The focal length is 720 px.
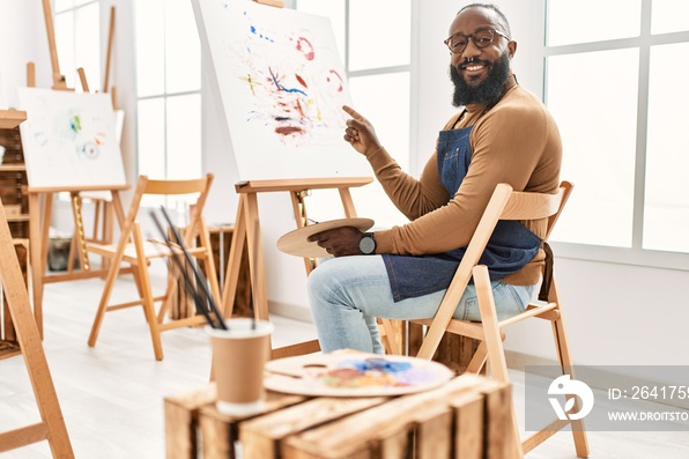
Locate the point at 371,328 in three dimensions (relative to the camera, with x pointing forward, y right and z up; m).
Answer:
(1.96, 0.07, -0.27)

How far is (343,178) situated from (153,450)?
1.08m

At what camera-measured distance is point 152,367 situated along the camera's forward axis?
10.1ft

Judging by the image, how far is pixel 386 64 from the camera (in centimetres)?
354

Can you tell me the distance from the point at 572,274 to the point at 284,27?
143 cm

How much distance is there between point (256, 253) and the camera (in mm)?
2079

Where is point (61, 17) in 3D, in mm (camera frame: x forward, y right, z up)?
(6065, -2397, 1794)

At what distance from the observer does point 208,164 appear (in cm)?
455

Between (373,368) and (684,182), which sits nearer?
(373,368)

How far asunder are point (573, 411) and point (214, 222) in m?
2.94

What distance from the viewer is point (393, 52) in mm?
3504

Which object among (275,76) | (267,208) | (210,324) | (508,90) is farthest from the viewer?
(267,208)

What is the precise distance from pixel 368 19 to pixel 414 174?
879 millimetres

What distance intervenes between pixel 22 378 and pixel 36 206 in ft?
3.59

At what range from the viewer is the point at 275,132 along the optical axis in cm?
237

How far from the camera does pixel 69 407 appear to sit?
255 cm

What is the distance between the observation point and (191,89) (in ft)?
15.5

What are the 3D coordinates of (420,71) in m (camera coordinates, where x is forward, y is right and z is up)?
(3.29, 0.35, 0.73)

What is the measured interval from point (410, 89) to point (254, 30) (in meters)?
1.10

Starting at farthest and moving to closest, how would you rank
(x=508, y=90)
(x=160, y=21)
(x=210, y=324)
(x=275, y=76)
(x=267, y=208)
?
(x=160, y=21)
(x=267, y=208)
(x=275, y=76)
(x=508, y=90)
(x=210, y=324)

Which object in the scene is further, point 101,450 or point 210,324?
point 101,450

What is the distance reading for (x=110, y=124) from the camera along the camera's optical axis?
4.35 metres

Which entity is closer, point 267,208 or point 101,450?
point 101,450
